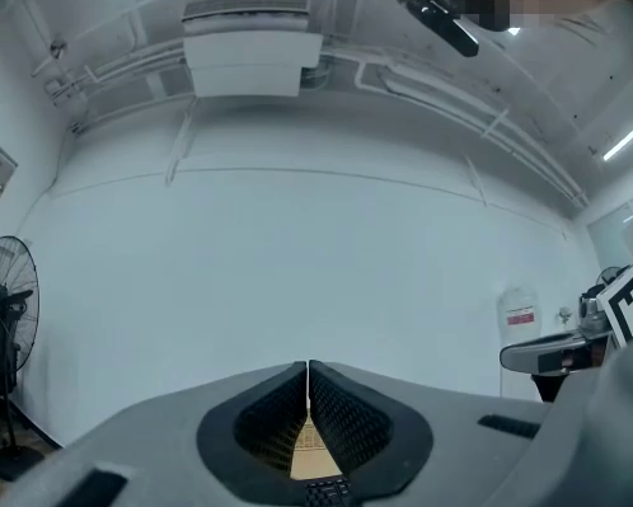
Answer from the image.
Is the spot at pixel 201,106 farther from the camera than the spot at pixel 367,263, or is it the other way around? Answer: The spot at pixel 201,106.
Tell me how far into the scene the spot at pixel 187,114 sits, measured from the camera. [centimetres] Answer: Roughly 117.0cm.
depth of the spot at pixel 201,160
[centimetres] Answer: Roughly 109.6cm.
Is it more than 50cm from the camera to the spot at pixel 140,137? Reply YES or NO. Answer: YES.
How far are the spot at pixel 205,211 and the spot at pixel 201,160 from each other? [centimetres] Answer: Roughly 43.6cm.
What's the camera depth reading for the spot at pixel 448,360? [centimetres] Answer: Roughly 89.3cm.
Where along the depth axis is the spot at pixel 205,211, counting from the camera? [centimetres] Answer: Roughly 96.7cm.
